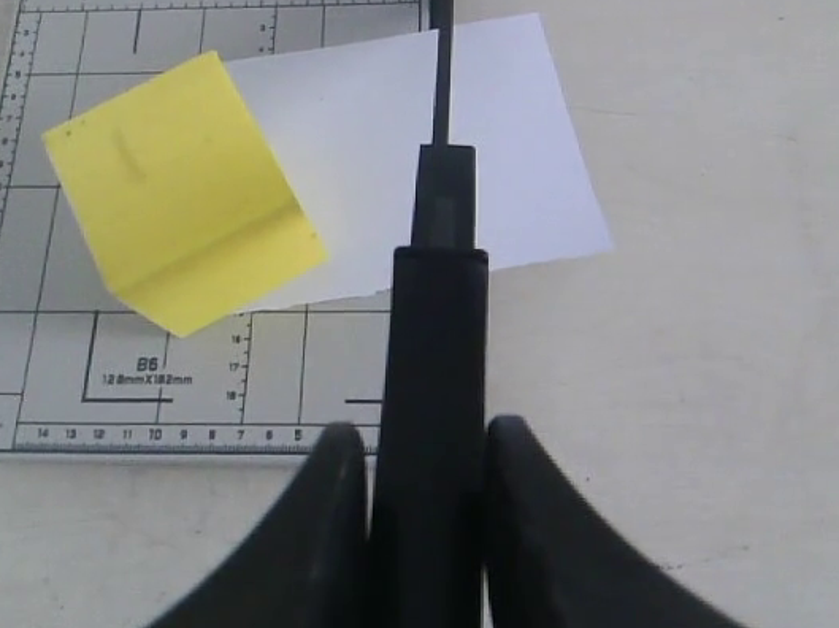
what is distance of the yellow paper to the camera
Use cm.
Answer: The camera is 23.2 cm from the yellow paper.
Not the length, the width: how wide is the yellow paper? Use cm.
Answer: My estimate is 6.1 cm.
